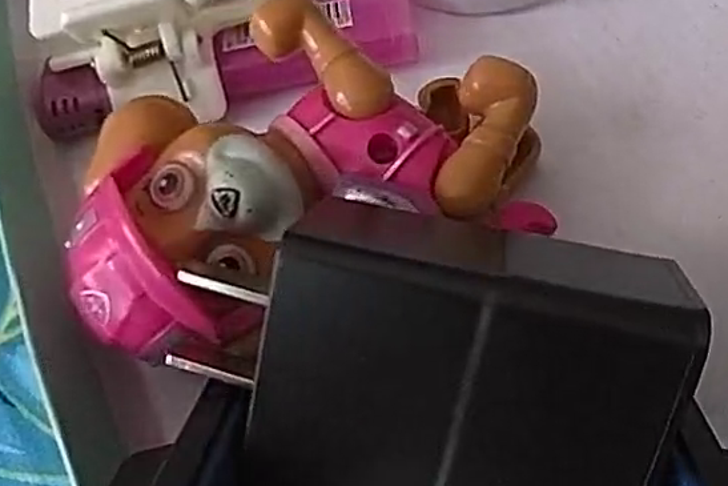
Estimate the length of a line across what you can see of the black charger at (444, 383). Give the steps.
Real size ~ 5.1 cm
Opposite edges: (261, 338), (673, 441)
Size in the image = sqrt((673 - 261)**2 + (441 - 338)**2) = 425 px
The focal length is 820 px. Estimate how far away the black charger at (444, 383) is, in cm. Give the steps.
Distance = focal length * real size / size in the image = 820 * 5.1 / 425 = 9.8 cm
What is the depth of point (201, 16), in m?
0.148
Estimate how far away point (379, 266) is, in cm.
9.3
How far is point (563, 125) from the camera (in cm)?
15.5
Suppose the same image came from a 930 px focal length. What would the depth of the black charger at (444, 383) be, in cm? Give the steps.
Distance = focal length * real size / size in the image = 930 * 5.1 / 425 = 11.2 cm
